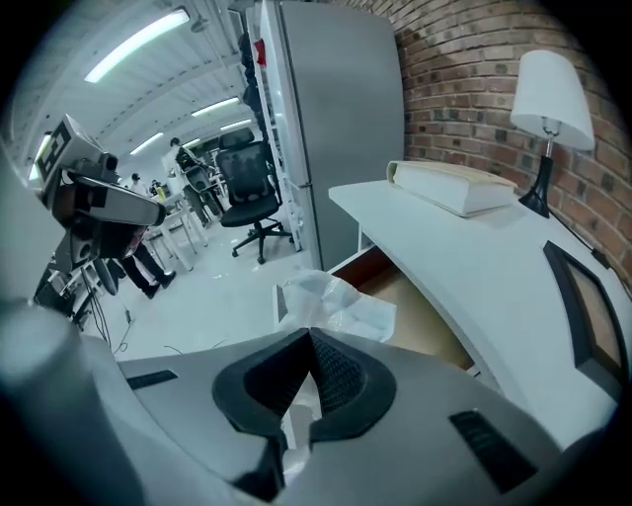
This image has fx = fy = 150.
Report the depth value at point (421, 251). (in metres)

Point (421, 251) sits about 0.109 m away.

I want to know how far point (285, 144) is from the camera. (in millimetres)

Somewhere near 600 mm.

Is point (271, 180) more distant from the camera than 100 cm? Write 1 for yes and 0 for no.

1

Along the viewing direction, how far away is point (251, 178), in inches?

52.9 in or so.

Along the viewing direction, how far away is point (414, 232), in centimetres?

The depth is 13.0 cm.

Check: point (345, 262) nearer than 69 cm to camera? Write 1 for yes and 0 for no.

1

